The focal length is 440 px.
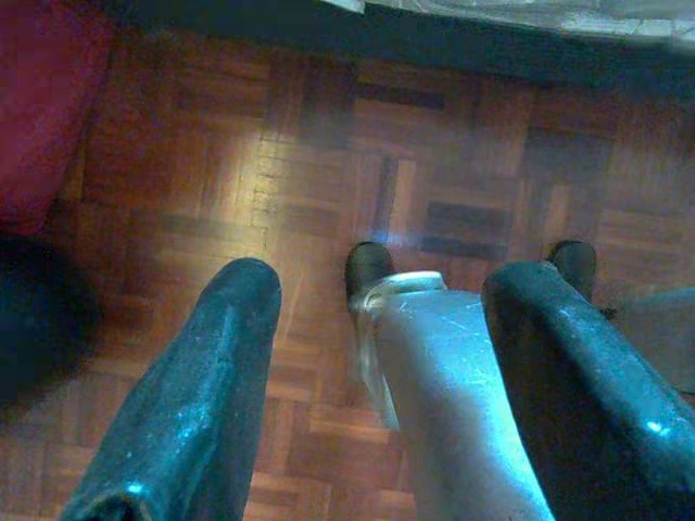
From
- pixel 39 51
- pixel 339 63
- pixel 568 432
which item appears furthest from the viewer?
pixel 339 63

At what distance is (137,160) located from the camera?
0.635 m

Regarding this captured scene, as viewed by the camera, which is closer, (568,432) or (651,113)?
(568,432)

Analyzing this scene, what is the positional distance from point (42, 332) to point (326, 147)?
43.0 centimetres

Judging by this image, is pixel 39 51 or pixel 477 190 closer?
pixel 39 51

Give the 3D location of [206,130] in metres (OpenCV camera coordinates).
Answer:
(-0.203, -0.188, 0.629)

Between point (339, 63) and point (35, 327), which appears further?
point (339, 63)

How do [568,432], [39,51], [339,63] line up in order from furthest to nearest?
[339,63] → [39,51] → [568,432]

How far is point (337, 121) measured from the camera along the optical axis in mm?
629

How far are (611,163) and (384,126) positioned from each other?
0.336 meters

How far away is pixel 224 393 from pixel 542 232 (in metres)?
0.665

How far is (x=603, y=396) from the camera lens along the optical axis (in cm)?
6.0

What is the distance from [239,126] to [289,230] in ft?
0.538

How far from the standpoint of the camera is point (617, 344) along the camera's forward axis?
67 mm

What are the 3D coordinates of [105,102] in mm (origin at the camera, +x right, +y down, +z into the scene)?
(-346, -228, 626)

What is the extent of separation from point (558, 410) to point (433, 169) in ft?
1.965

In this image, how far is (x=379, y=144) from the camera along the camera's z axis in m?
0.635

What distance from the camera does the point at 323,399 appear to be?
67.2 centimetres

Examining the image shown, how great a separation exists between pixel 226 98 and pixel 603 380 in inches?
25.57

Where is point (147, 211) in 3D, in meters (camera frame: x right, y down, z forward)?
(-0.295, -0.075, 0.644)

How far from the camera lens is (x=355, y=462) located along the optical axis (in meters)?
0.683

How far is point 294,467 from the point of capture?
685 millimetres

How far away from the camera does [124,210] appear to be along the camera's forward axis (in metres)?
0.644
